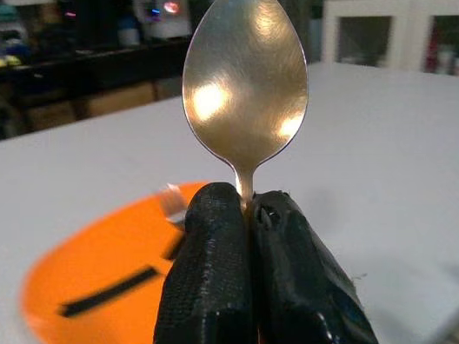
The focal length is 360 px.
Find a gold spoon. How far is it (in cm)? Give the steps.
Location: (244, 90)
Edge pixels: (191, 129), (303, 56)
Span in pixels = √((303 - 191)² + (129 - 56)²) = 134 px
Real span ≈ 4.4 cm
Depth = focal length × real span / span in pixels = 360 × 4.4 / 134 = 11.8 cm
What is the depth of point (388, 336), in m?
0.226
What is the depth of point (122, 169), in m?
0.455
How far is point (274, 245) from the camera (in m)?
0.069
